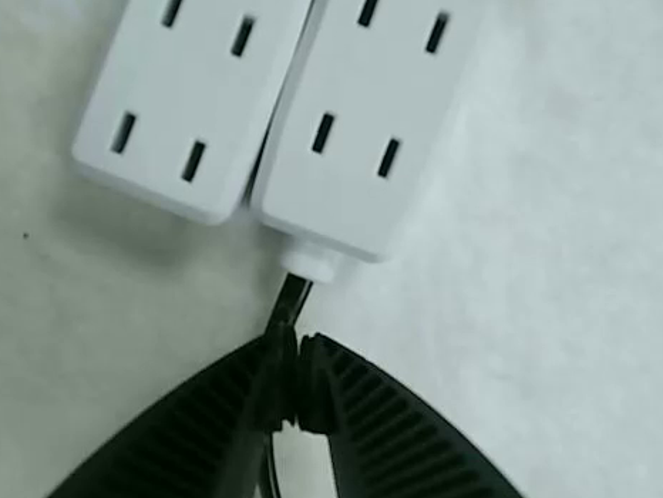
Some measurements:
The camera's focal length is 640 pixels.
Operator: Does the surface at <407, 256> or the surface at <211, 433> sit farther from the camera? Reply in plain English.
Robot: Looks like the surface at <407, 256>.
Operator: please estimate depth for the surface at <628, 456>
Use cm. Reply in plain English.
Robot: The surface at <628, 456> sits about 14 centimetres away.
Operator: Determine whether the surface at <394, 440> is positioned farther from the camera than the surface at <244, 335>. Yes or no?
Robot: no
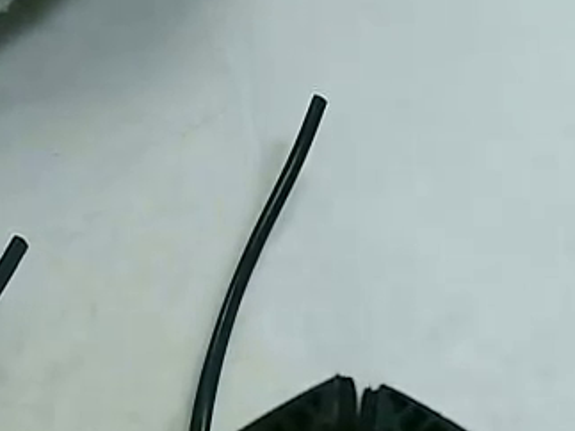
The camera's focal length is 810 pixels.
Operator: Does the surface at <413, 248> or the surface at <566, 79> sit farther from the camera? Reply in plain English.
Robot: Looks like the surface at <566, 79>.
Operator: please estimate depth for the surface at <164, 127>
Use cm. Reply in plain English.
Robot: The surface at <164, 127> sits about 29 centimetres away.
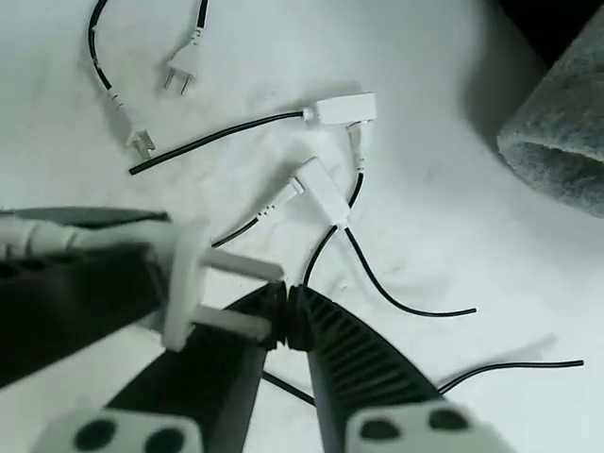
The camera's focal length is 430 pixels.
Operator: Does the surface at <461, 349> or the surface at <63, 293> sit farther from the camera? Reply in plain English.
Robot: Looks like the surface at <461, 349>.
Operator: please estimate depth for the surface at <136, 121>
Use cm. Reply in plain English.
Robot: The surface at <136, 121> sits about 31 centimetres away.
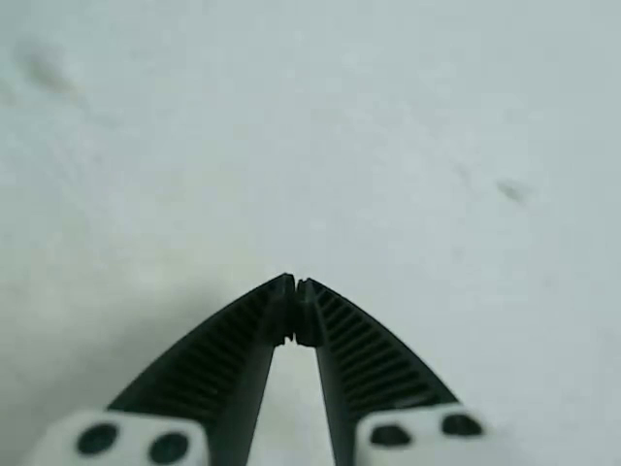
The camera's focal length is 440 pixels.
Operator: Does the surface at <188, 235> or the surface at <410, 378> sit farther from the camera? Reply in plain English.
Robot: Looks like the surface at <188, 235>.
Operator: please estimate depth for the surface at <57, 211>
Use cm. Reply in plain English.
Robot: The surface at <57, 211> sits about 16 centimetres away.
